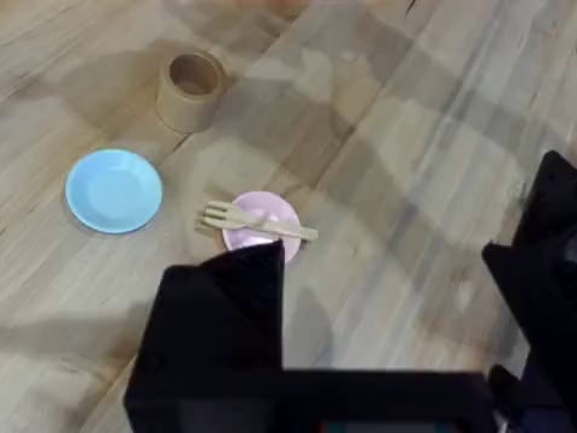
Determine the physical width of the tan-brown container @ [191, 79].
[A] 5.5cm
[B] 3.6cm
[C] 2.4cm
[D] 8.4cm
A
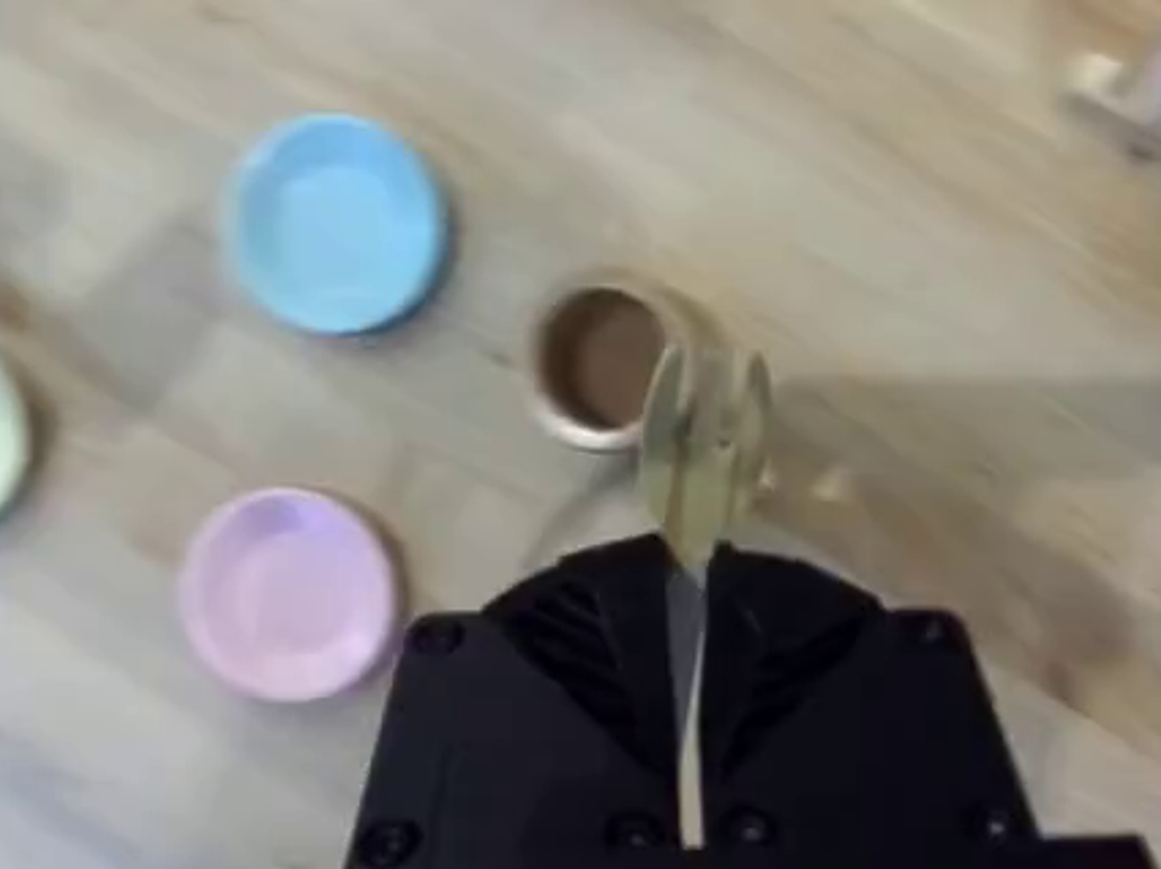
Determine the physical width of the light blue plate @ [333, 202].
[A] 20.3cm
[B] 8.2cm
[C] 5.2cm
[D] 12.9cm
B
